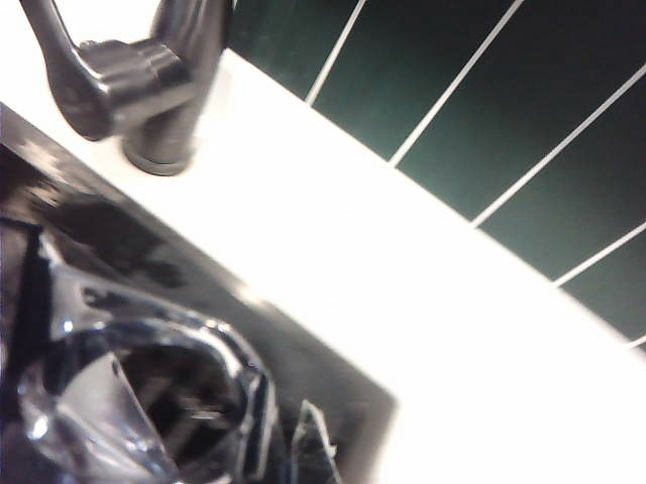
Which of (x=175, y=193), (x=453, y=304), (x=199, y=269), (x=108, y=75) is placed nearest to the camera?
(x=108, y=75)

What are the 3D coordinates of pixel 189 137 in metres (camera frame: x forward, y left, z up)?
(0.305, 0.092, 0.068)

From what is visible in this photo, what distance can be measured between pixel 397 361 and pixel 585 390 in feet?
0.58

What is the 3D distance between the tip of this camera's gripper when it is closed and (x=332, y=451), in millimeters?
174

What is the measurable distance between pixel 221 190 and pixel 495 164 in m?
0.19

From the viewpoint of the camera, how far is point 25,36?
1.097ft

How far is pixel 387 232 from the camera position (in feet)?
1.19

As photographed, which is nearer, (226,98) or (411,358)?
(411,358)

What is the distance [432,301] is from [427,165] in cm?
10.9

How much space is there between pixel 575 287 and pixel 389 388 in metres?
0.17

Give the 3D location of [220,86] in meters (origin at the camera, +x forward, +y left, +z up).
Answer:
(0.346, 0.081, 0.116)

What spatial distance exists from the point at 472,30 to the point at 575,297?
21.0cm

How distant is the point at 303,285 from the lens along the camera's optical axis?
0.32 meters

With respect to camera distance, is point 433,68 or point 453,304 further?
point 453,304

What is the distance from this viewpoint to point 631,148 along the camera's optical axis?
0.28 m

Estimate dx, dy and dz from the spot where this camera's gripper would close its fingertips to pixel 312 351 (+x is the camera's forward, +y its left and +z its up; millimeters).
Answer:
(183, 1, -30)

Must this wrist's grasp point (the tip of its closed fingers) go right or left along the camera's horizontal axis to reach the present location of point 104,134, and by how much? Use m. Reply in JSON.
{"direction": "left", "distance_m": 0.103}

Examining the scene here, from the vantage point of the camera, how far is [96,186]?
0.28 metres

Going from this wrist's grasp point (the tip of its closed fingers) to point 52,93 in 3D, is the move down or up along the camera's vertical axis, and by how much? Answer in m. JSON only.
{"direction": "up", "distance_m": 0.109}

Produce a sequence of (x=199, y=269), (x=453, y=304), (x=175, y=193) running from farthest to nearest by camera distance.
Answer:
1. (x=453, y=304)
2. (x=175, y=193)
3. (x=199, y=269)

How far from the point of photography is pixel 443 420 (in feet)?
1.00

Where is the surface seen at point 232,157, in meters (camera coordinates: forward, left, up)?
(0.357, 0.075, 0.064)

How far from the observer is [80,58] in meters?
0.21

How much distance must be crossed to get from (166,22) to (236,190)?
0.13 metres

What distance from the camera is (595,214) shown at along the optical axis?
1.010 feet

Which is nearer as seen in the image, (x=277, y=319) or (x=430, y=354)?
(x=277, y=319)

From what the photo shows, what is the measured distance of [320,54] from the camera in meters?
0.32
